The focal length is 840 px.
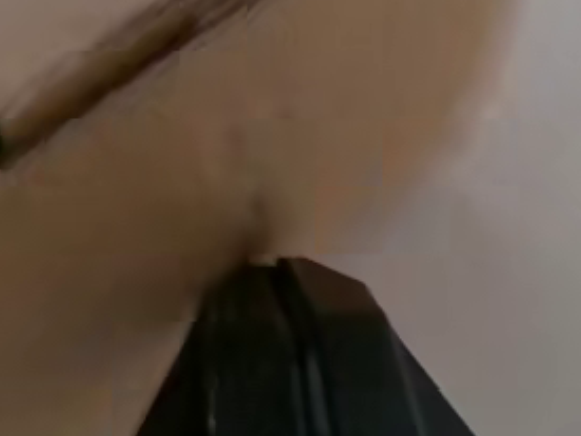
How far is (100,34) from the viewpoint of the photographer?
0.064m

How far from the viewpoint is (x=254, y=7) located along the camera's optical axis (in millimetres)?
69

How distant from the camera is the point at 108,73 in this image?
0.208 ft

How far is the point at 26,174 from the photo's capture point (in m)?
0.062

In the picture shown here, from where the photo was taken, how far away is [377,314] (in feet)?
0.239

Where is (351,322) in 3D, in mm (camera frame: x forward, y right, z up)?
(71, 5, -9)

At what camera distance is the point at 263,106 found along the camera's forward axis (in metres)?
0.073

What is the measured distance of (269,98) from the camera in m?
0.073

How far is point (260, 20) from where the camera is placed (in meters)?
0.070

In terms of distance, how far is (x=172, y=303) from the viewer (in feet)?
0.262
